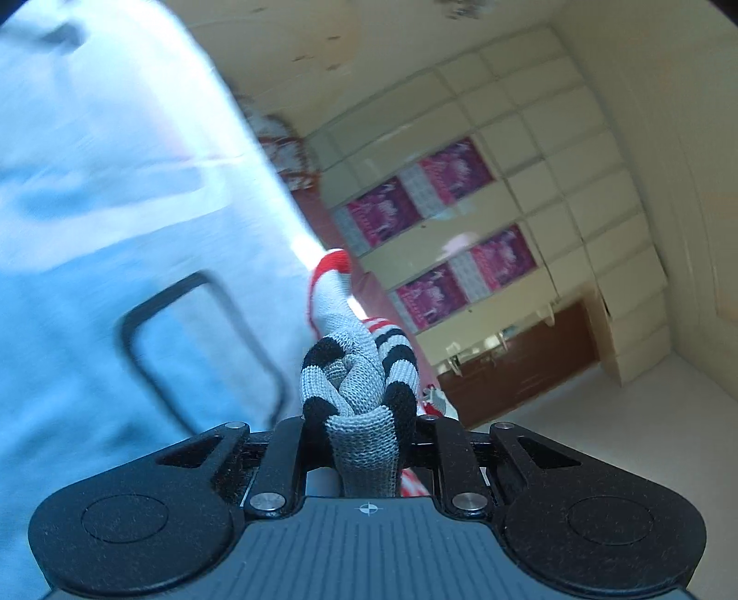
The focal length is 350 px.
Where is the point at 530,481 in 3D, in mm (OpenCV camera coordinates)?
(35, 34, 64)

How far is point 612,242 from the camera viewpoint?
2311mm

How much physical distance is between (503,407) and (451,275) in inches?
70.92

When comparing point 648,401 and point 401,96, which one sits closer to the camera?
point 401,96

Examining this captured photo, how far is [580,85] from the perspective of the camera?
1871 millimetres

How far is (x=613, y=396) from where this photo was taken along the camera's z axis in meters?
2.80

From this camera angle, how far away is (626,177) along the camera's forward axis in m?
2.10

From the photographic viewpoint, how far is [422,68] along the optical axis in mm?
1936

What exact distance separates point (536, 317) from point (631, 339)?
1.05 meters

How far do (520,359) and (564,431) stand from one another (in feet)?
2.87

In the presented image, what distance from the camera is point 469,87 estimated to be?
198.2cm

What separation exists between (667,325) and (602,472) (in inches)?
151.82

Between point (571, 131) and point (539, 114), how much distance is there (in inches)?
11.71

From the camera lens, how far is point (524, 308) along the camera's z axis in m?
2.58

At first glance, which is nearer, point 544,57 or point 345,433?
point 345,433

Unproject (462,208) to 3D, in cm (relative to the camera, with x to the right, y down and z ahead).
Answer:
(65.3, -82.9, 231.7)

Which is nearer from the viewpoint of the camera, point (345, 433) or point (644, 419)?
point (345, 433)

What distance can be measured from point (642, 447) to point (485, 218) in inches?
93.86

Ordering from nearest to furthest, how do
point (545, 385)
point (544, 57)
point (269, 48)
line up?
point (269, 48) → point (544, 57) → point (545, 385)

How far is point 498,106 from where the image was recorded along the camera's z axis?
2017 mm

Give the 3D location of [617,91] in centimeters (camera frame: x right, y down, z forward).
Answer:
(184.6, -174.6, 163.1)

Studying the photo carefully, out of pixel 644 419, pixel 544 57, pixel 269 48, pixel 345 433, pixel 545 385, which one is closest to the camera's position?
pixel 345 433

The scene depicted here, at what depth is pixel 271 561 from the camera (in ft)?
0.15
